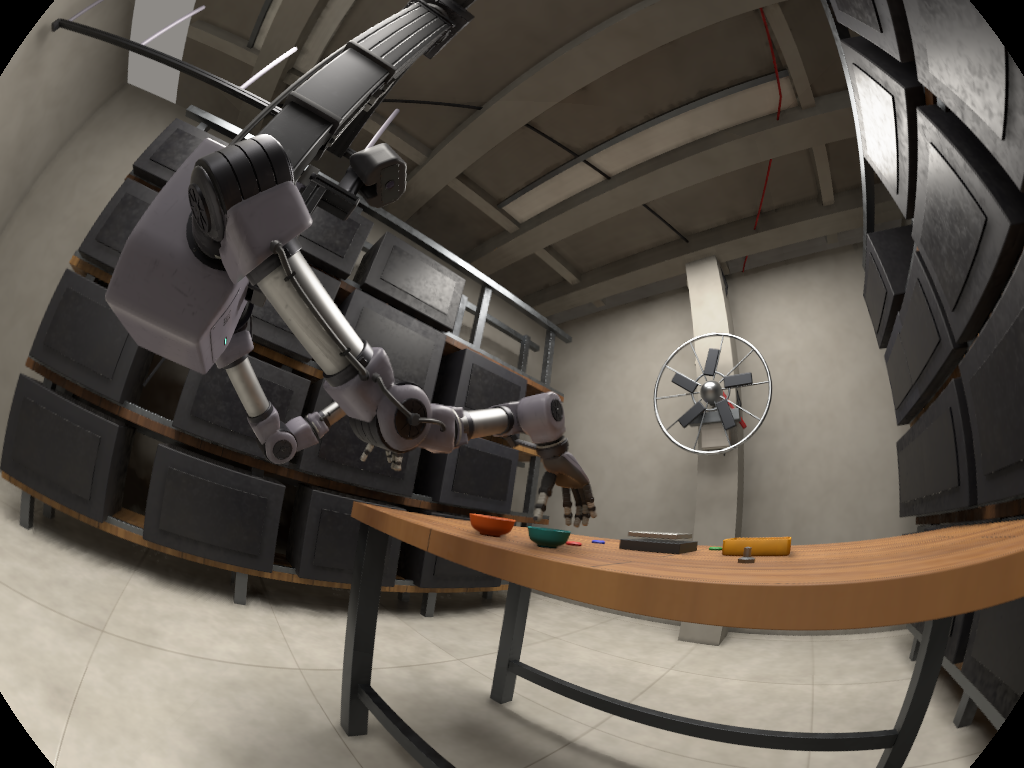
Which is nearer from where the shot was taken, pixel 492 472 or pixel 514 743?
pixel 514 743

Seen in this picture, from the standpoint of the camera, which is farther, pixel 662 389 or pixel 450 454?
pixel 662 389

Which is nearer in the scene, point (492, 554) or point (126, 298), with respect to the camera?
point (126, 298)

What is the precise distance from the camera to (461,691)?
3.809 ft

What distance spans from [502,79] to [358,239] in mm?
1514

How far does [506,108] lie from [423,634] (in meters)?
3.410

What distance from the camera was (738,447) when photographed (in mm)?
2251

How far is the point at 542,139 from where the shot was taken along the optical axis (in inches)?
92.23

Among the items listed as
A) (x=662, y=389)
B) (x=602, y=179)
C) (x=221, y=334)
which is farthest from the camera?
(x=662, y=389)

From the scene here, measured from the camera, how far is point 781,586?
0.821ft

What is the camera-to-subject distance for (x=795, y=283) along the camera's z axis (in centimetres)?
253.4

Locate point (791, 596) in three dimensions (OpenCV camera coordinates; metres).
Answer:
(0.279, 0.212, 0.238)

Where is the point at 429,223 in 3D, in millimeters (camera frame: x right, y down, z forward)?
(-857, -1667, 3423)

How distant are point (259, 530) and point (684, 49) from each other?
3.726 m

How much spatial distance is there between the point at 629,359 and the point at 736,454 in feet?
5.551

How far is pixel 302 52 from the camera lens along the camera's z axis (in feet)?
4.926

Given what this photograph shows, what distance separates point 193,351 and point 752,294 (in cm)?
379.5

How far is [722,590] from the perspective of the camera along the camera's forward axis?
0.294 m

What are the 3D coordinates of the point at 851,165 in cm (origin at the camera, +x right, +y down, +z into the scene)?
(276.8, -178.2, 158.9)

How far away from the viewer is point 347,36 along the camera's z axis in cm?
148.0

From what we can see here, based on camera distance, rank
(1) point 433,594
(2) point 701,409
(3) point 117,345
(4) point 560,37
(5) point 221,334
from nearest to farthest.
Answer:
(5) point 221,334 → (3) point 117,345 → (4) point 560,37 → (1) point 433,594 → (2) point 701,409

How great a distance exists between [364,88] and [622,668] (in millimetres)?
2634

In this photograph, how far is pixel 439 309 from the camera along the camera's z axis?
8.142 ft
